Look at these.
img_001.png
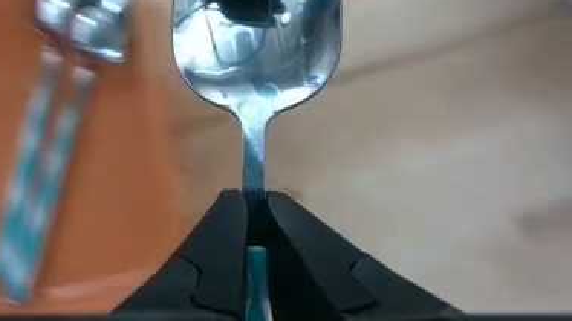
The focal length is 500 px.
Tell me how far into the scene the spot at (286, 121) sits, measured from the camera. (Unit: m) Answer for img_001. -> Roughly 0.263 m from the viewpoint.
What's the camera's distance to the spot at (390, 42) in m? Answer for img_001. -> Somewhere near 0.273 m.
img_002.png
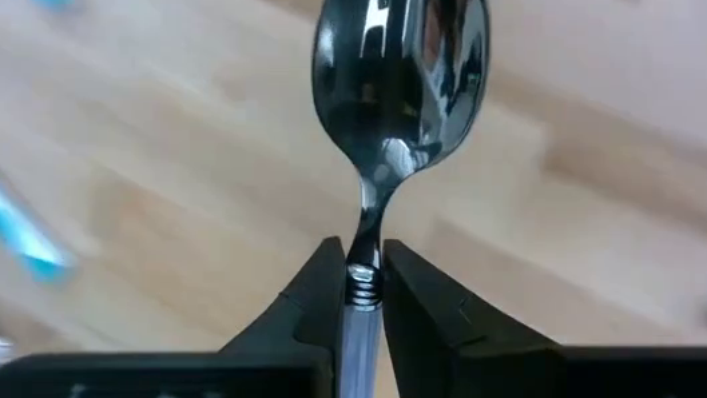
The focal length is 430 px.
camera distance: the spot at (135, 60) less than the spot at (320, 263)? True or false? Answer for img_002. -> false
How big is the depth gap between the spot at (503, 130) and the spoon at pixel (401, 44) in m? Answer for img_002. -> by 0.055 m
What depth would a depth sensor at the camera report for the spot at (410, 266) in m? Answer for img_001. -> Roughly 0.257 m.
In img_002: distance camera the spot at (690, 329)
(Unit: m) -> Looks like 0.152 m.
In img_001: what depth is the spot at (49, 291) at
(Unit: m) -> It's 0.238 m away.
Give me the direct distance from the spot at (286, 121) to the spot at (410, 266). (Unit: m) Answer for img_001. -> ~0.094 m
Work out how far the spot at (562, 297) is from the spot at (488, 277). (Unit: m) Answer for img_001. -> That's roughly 0.034 m.
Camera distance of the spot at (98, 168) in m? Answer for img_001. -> Approximately 0.251 m.
